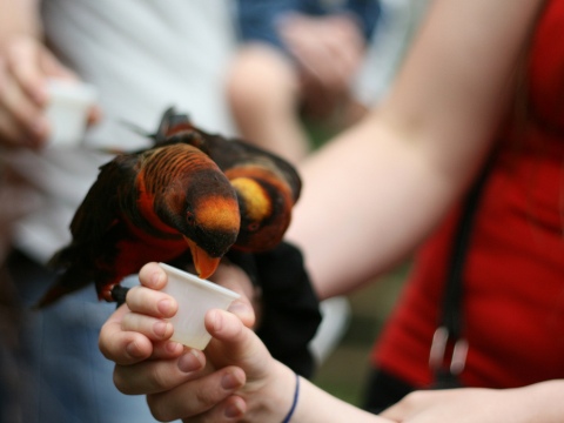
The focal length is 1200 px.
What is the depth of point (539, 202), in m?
1.168
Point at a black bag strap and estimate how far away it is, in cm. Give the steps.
Location: (455, 295)
Edges: (441, 387), (490, 161)
Size in pixels = √((490 − 441)² + (387 − 161)²) = 231 px
Real size ≈ 23.0 cm
Depth = focal length × real size / size in pixels = 1200 × 23.0 / 231 = 119.5 cm
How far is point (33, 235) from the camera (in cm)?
151.6
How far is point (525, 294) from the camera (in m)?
1.164
